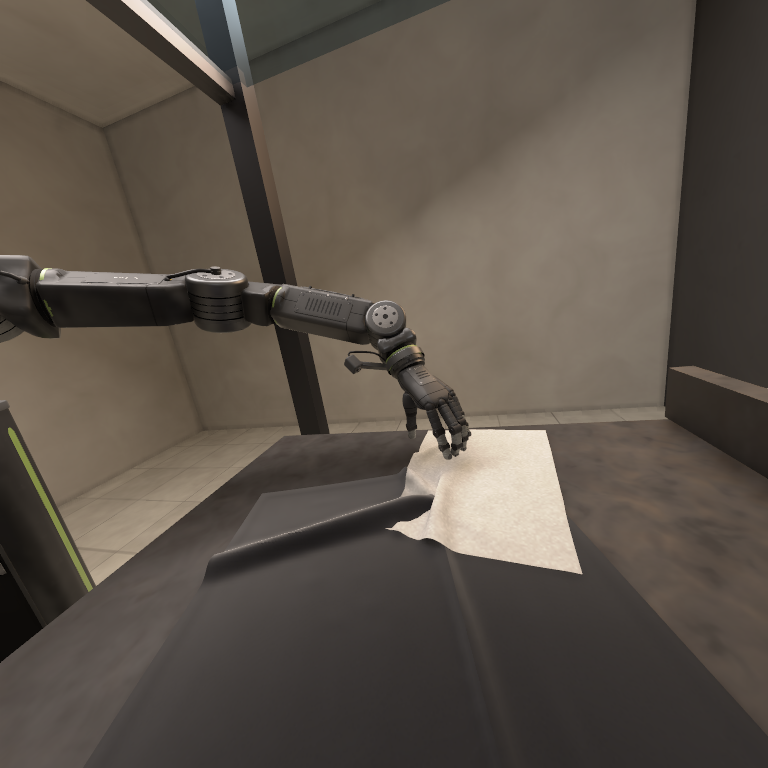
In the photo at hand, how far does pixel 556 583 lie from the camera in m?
0.24

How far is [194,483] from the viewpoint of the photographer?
2017 mm

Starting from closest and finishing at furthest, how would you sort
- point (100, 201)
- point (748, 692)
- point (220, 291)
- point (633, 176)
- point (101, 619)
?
point (748, 692) → point (101, 619) → point (220, 291) → point (633, 176) → point (100, 201)

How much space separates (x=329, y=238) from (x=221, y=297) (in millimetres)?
2025

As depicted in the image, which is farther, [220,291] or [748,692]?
[220,291]

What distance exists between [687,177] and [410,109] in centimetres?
164.8

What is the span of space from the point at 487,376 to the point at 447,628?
217.9 centimetres

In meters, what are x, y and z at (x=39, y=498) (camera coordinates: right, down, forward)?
(-0.683, 0.227, 0.592)

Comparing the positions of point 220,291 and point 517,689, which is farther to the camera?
point 220,291

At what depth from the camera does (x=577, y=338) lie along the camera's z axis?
2.04 m

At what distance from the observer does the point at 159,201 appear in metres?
2.51

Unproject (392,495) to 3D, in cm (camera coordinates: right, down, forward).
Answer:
(1.1, 14.4, 38.7)

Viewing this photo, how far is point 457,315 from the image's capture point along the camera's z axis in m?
2.19

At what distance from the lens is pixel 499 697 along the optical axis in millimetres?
178

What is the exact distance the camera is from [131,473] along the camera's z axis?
2.34m

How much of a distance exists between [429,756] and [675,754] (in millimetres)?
122

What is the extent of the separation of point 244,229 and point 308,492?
2618 millimetres

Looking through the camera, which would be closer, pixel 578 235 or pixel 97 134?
pixel 578 235

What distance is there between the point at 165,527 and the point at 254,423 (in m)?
1.39

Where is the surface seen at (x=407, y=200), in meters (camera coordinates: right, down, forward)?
(0.162, -1.263, 2.057)

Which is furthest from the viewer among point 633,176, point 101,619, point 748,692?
point 633,176

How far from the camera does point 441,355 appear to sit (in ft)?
7.54

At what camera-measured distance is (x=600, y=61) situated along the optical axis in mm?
1639
